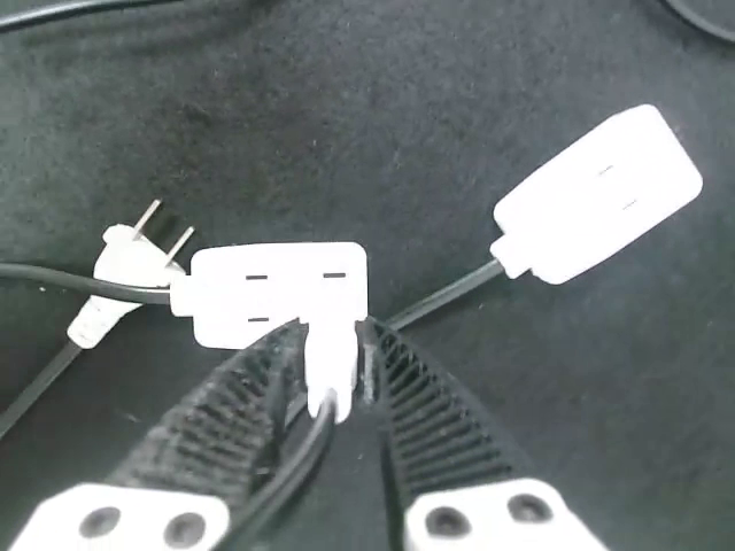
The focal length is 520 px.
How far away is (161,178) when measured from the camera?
15.9 centimetres

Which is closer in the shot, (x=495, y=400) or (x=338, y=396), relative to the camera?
(x=338, y=396)

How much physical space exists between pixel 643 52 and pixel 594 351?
0.09 meters

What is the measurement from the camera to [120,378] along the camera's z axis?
0.545 ft

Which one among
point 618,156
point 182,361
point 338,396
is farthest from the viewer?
point 182,361

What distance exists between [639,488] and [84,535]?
0.17 m

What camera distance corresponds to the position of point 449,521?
0.07 meters

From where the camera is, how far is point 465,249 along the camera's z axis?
0.16 meters

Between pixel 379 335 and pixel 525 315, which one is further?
pixel 525 315

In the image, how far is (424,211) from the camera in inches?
6.38

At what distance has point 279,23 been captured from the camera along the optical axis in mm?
155

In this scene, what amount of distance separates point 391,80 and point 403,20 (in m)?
0.02

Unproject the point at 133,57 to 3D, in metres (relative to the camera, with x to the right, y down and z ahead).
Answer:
(-0.067, -0.062, 0.156)

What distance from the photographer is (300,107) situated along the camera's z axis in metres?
0.16

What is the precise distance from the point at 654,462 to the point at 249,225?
0.498 ft

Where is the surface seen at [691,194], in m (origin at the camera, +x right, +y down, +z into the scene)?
(0.089, -0.020, 0.142)

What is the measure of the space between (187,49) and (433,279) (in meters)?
0.10

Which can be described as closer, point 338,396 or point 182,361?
point 338,396

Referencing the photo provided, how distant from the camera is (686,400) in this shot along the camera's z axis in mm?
170

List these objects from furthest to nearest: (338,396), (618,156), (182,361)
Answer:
(182,361) > (618,156) > (338,396)

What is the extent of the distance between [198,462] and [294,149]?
0.10 meters

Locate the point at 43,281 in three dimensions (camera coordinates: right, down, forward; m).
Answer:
(-0.098, 0.004, 0.162)

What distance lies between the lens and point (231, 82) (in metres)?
0.16
